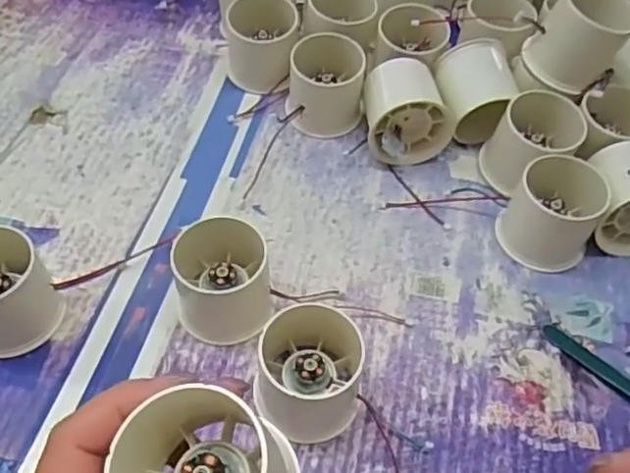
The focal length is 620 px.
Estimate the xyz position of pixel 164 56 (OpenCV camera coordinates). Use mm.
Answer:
(-120, -143, 491)

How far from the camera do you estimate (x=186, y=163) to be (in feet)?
1.404

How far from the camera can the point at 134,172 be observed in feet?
1.388

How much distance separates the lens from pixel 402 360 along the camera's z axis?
1.136ft

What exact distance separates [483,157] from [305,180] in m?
0.124

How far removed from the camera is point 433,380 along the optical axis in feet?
1.113

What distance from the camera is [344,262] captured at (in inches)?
15.13

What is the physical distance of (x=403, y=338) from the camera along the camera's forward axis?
35.5 centimetres

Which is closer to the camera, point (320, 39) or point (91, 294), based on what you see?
point (91, 294)

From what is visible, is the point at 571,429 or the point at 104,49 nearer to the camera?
the point at 571,429

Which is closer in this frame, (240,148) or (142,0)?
(240,148)

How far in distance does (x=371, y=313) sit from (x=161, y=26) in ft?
1.025

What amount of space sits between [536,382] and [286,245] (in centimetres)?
16.7

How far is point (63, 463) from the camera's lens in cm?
19.5

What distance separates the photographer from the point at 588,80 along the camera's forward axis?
0.408 m

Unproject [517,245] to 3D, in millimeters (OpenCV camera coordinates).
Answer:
(127, 6, 388)

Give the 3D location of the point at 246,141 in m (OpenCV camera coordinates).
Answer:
(-0.049, -0.068, 0.441)

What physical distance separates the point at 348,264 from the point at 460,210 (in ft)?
0.290

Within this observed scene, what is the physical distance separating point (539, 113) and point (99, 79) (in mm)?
324

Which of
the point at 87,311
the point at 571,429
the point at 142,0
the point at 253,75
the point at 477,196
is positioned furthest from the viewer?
the point at 142,0

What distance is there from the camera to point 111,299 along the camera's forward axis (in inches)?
14.30

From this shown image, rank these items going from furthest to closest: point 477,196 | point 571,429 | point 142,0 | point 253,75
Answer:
point 142,0 > point 253,75 > point 477,196 > point 571,429

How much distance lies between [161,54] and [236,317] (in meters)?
0.254
